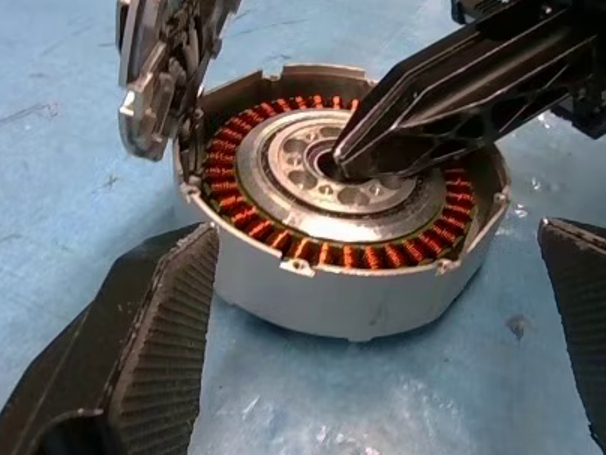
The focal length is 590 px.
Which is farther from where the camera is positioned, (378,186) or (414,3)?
(414,3)

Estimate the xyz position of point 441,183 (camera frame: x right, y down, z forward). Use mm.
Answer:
(39, -12, 164)

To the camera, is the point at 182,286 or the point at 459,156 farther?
the point at 459,156

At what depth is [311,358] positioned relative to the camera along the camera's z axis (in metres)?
0.151

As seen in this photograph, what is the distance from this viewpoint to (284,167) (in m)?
0.161

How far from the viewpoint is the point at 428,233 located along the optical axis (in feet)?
0.497

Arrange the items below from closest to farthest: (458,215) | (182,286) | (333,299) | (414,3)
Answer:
(182,286), (333,299), (458,215), (414,3)

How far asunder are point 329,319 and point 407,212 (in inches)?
1.40

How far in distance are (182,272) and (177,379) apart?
0.047 ft

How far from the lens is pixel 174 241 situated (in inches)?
3.57

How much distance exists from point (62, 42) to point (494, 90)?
194mm

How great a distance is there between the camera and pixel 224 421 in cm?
13.6

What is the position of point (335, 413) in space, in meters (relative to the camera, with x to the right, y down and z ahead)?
(0.008, 0.043, 0.141)

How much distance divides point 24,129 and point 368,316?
0.464 ft

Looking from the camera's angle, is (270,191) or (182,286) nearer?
(182,286)

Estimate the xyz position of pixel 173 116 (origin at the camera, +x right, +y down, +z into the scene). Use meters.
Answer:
(-0.031, -0.027, 0.141)

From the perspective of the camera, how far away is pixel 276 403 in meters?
0.141

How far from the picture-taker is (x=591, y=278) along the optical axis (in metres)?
0.086

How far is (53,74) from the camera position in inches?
9.29

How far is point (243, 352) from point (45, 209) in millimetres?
77

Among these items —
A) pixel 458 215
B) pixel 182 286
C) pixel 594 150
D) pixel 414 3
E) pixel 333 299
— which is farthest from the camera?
pixel 414 3

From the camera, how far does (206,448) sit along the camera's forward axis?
0.131 m

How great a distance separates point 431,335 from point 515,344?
0.023 m
